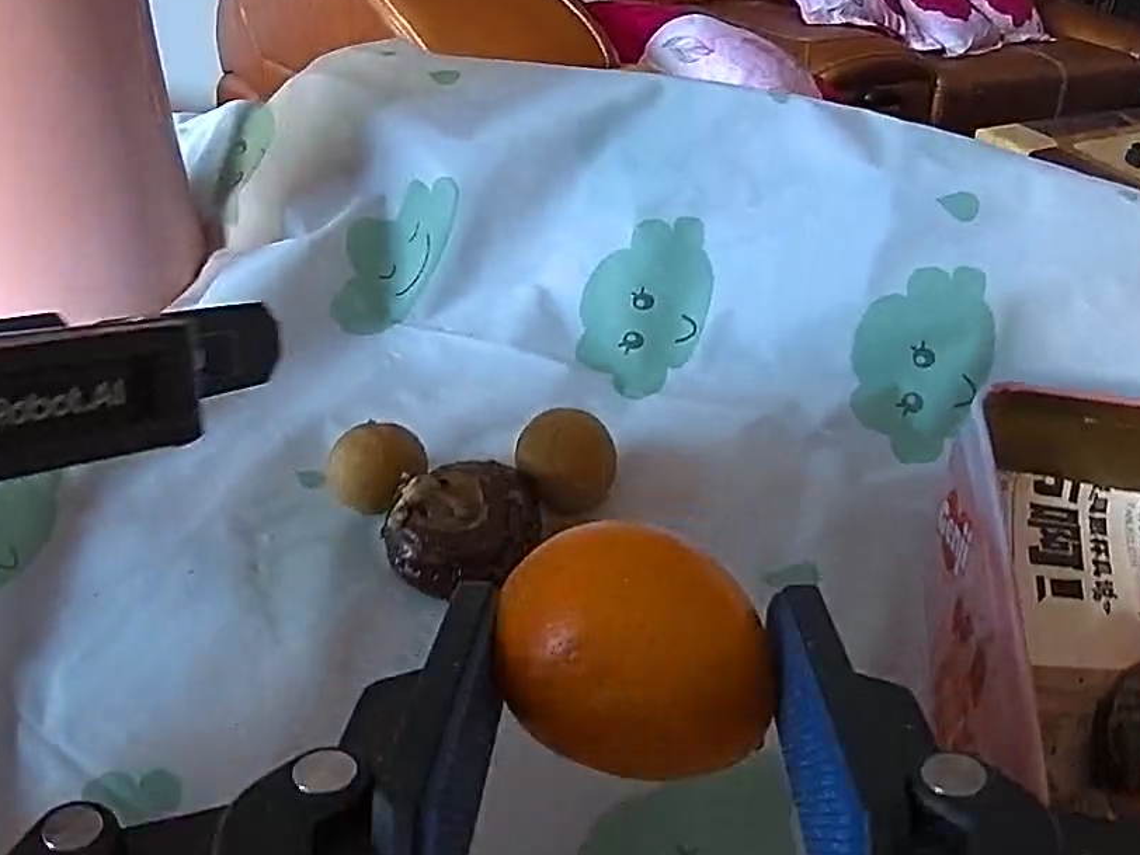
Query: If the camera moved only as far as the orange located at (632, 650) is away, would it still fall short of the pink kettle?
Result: Yes
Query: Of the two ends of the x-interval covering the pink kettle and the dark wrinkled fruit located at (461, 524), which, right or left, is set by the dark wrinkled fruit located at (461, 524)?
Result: Right
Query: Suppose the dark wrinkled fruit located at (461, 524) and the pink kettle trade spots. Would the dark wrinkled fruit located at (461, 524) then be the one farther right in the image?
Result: No
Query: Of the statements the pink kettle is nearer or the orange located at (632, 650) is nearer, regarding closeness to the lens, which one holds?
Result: The orange is nearer
